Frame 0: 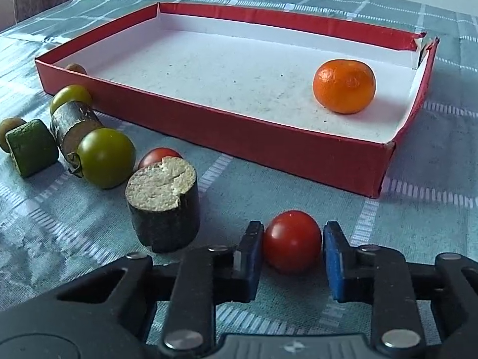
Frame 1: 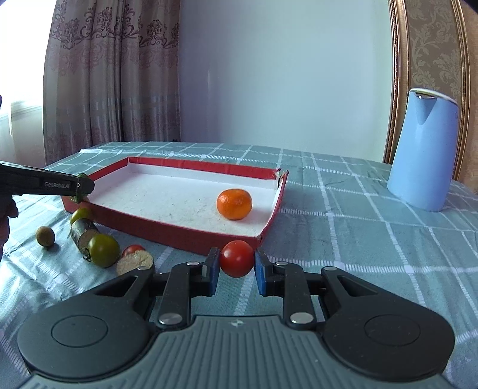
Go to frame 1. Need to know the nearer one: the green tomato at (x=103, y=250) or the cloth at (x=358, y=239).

green tomato

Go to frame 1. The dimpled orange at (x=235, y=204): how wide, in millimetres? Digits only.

45

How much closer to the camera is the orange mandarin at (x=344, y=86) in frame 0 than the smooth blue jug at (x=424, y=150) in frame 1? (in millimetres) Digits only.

50

